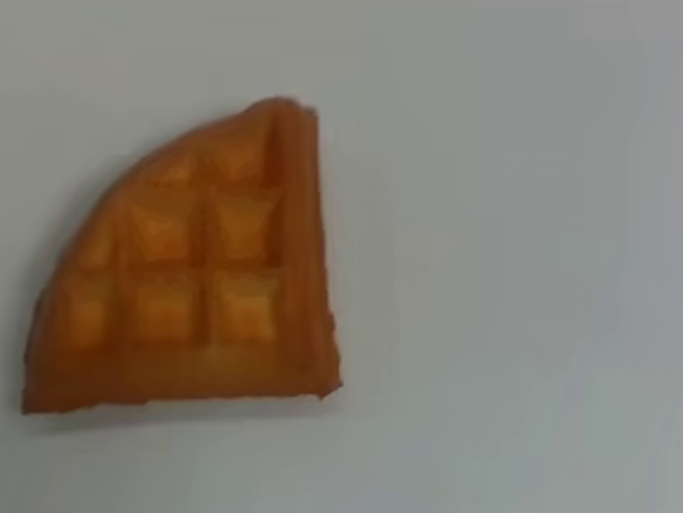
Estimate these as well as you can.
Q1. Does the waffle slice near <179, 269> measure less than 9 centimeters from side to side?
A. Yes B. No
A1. A

